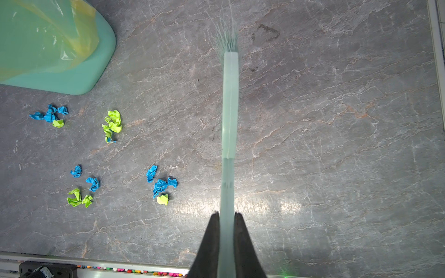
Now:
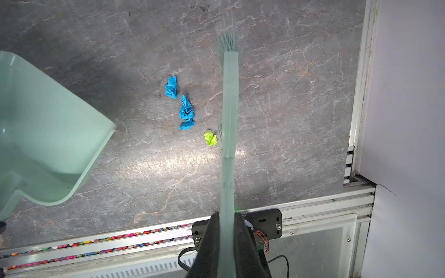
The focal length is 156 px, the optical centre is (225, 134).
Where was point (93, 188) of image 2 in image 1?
[152, 217]
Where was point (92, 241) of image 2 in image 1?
[141, 272]
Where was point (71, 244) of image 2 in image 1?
[126, 270]
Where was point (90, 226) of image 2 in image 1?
[143, 254]
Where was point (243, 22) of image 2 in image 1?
[288, 75]
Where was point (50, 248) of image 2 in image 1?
[111, 269]
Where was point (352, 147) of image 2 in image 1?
out of view
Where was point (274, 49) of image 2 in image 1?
[321, 94]
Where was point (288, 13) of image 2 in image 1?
[334, 62]
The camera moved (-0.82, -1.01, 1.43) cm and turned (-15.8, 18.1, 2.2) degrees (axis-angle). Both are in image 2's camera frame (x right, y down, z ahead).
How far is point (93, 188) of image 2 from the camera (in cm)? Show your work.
Same point in image 1: (152, 217)
Lens distortion: small, but non-square pixels can throw off triangulation
Estimated depth ≈ 29.6 cm
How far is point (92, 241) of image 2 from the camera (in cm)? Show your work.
Same point in image 1: (141, 272)
Lens distortion: small, but non-square pixels can throw off triangulation
Estimated depth ≈ 33.6 cm
